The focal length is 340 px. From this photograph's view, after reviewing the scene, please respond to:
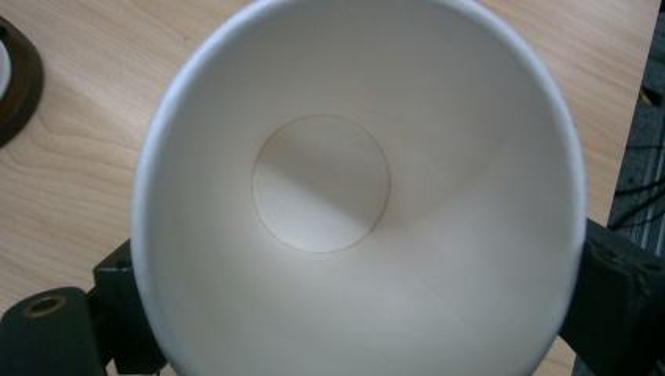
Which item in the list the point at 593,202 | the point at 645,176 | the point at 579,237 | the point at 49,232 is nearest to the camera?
the point at 579,237

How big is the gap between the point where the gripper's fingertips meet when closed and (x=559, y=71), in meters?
0.228

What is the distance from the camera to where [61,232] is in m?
0.193

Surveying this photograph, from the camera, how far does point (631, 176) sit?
3.929ft

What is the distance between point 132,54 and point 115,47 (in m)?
0.012

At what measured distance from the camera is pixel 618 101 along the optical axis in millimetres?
246

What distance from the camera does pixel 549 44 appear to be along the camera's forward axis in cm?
25.5

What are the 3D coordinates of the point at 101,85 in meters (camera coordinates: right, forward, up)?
(-0.148, 0.217, 0.066)

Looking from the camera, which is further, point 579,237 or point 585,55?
point 585,55

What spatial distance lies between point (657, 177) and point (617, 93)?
1.334 m

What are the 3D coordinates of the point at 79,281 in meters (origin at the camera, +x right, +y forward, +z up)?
(-0.140, 0.187, -0.052)

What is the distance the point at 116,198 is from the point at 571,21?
34.7 cm

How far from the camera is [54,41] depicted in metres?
0.222

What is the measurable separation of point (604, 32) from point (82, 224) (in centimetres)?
38.9

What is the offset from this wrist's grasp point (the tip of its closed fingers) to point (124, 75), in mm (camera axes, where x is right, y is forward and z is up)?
(-144, 108, 79)

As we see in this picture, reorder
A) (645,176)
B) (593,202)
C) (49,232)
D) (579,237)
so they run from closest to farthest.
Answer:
1. (579,237)
2. (49,232)
3. (593,202)
4. (645,176)

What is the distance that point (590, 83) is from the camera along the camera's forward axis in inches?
9.77

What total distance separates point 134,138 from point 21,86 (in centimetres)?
7.0

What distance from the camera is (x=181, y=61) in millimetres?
226

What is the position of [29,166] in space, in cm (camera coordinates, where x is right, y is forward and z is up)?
(-17.9, 20.0, 1.2)

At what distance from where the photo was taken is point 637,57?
0.846 ft

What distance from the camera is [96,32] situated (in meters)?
0.226

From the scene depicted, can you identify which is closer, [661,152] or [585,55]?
[585,55]

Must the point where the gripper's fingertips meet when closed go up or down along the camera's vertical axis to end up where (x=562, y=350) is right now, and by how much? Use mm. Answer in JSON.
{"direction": "down", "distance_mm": 89}

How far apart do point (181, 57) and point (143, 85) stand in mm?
31

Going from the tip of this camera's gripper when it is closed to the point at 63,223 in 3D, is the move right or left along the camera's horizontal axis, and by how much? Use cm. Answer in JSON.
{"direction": "left", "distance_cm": 16.3}

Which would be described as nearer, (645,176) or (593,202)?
(593,202)
